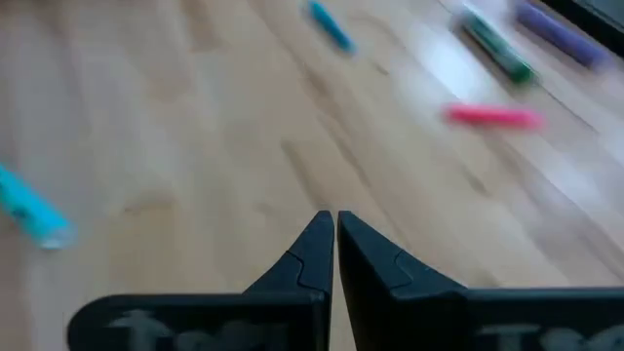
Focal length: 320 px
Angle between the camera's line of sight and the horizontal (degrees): 58°
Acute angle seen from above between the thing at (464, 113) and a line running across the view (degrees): 3°
